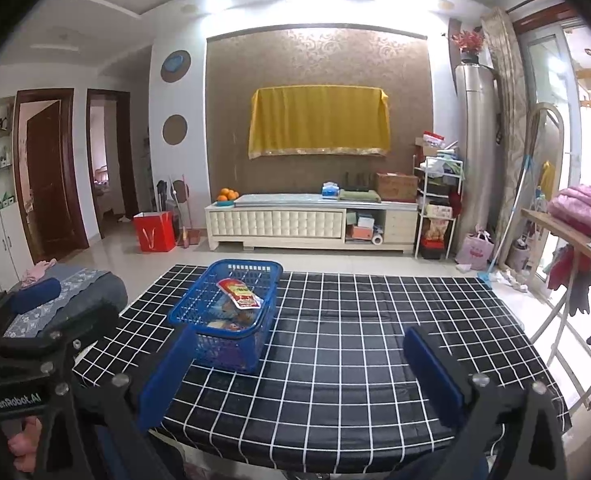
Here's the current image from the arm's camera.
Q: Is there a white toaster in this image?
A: nope
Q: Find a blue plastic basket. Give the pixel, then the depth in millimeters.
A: (185,310), 451 mm
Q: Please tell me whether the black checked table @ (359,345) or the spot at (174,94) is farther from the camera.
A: the spot at (174,94)
